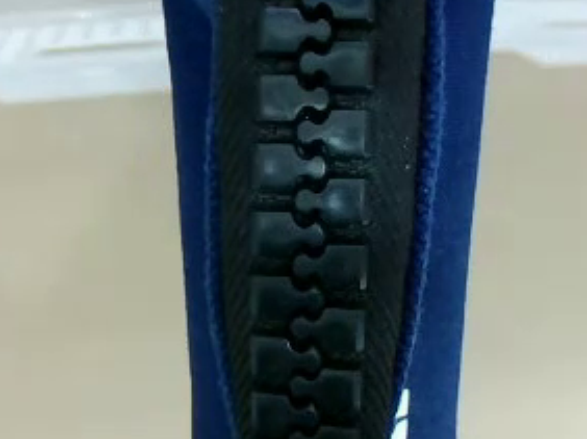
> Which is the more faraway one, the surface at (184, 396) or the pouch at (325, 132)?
The surface at (184, 396)
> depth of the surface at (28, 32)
About 30.6 cm
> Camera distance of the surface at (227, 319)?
About 8.7 cm
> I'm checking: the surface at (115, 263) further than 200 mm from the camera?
Yes
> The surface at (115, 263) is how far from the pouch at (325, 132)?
About 31.2 cm
